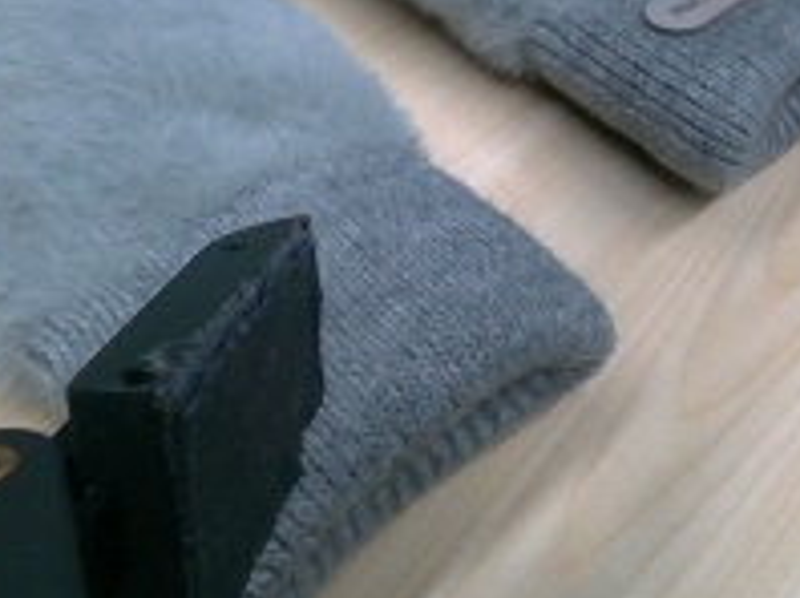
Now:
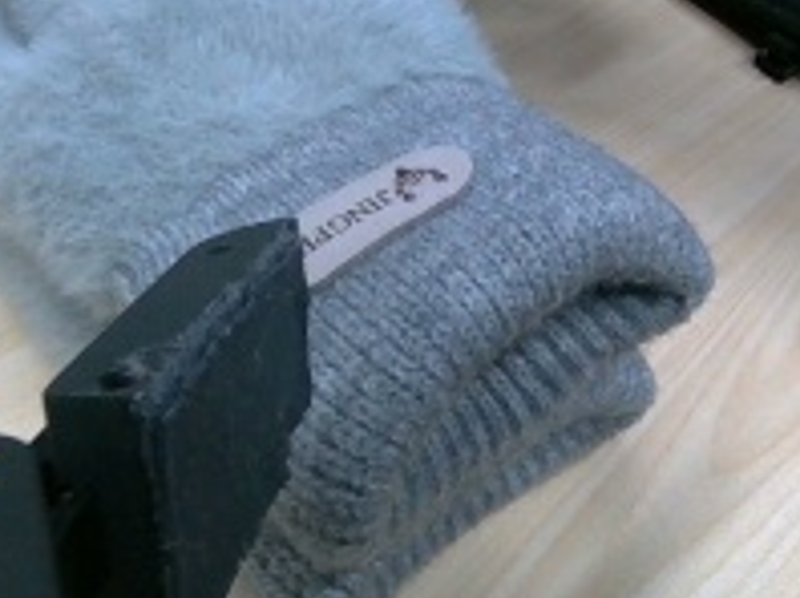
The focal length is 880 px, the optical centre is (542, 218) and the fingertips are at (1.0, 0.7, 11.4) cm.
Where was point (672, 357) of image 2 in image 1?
[633, 298]
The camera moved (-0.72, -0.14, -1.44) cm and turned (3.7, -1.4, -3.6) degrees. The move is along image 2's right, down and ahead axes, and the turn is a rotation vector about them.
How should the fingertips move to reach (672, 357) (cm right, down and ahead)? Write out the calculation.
Same point in image 1: (633, 298)
Lens distortion: small
With the camera's turn undone = (633, 298) rotated by (-3.7, 1.4, 3.6) degrees = (649, 362)
Shift in x = 649 - 672 = -23 px
Pixels from centre = 649 - 542 = 107 px
Depth = (focal length · move right - pixels from centre · move ahead) / shift = (880 · (-0.72) - 107 · (-1.44)) / (-23) = (-633.6 - (-154.08)) / (-23) = -479.52 / (-23) = 20.8 cm
Right of the camera = (x - centre x) · depth / focal length = (672 - 542) · 20.8 / 880 = 3.1 cm
Down from the camera = (y - centre y) · depth / focal length = (357 - 218) · 20.8 / 880 = 3.3 cm
Offset = (right, down, depth) - fingertips = (3.1, 3.3, 20.8) - (1.0, 0.7, 11.4) = (2.1, 2.6, 9.4) cm
Would the fingertips close on that exact spot? no
